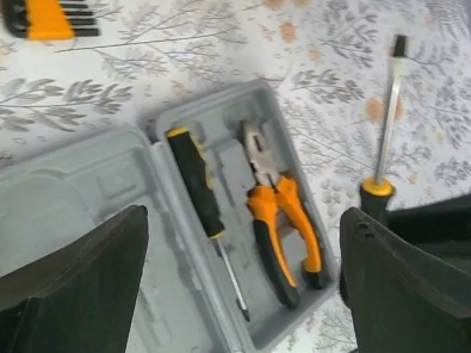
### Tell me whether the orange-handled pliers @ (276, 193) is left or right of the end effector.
Right, no doubt.

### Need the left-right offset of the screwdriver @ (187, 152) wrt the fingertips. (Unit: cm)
I'd say 4.2 cm to the left.

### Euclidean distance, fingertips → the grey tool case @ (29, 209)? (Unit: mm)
Approximately 181 mm.

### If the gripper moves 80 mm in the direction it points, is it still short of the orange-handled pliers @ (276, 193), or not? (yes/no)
Yes.

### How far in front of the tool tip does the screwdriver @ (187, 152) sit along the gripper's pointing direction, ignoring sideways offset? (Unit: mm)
About 132 mm, forward only.

